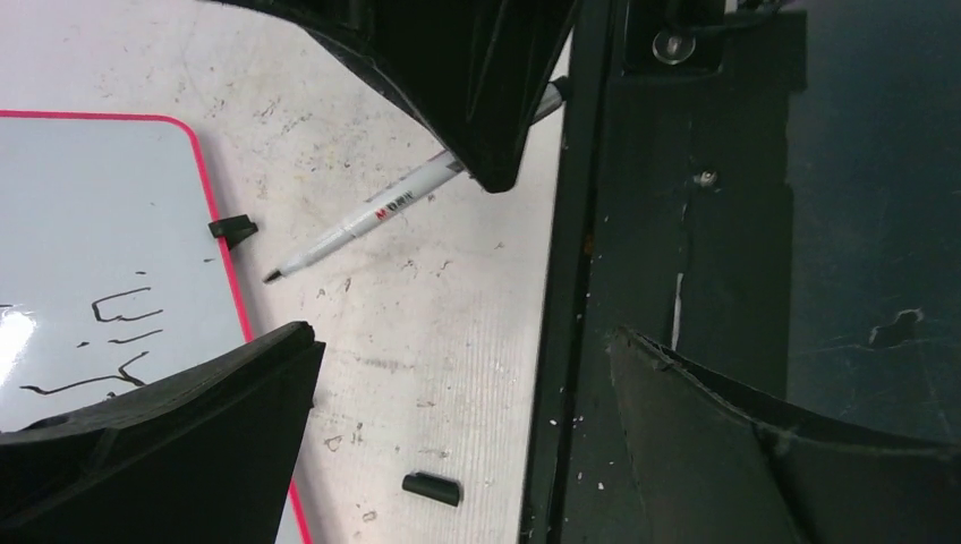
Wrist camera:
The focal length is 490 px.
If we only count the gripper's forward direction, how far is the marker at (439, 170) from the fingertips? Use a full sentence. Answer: The forward offset of the marker at (439, 170) from the gripper's fingertips along the gripper's pointing direction is 6.3 centimetres.
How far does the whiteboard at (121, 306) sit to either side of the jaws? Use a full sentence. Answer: The left/right displacement of the whiteboard at (121, 306) relative to the tool tip is 24.3 centimetres left.
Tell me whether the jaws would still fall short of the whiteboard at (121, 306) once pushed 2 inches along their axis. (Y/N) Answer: Y
